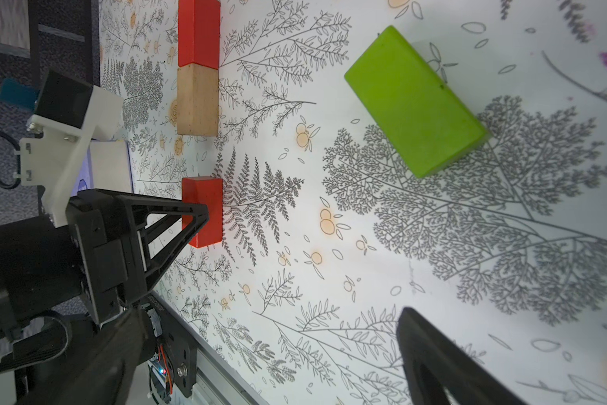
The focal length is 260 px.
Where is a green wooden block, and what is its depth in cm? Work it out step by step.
Position in the image: (414, 101)
Edge pixels: (363, 53), (457, 159)
Size in pixels = √((457 − 363)² + (159 − 53)²) = 142 px
Physical size ≈ 6.2 cm
Distance = focal length × physical size / size in pixels = 260 × 6.2 / 142 = 11.4 cm
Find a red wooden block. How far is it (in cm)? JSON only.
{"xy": [198, 32], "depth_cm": 23.9}
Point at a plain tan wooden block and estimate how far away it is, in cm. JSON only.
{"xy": [198, 101], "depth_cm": 24.5}
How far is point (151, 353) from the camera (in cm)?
34.6
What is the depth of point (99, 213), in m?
0.166
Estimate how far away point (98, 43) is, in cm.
54.7
